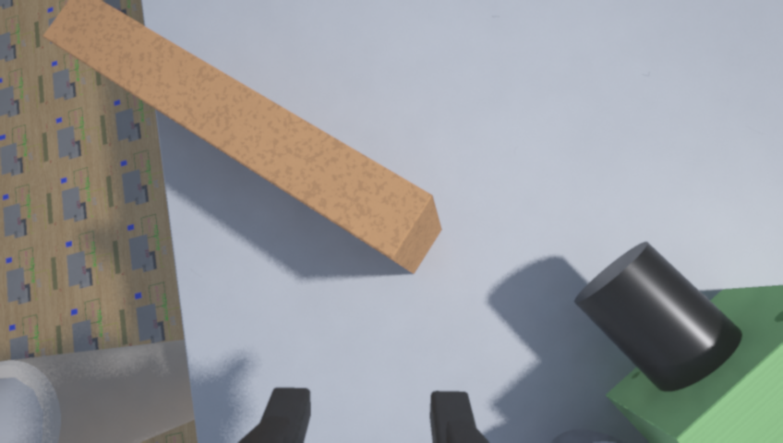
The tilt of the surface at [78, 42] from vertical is 90°.
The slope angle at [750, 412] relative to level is 0°.
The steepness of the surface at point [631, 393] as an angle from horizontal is 90°.
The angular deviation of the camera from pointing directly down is 13°.
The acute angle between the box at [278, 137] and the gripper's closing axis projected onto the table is 32°.
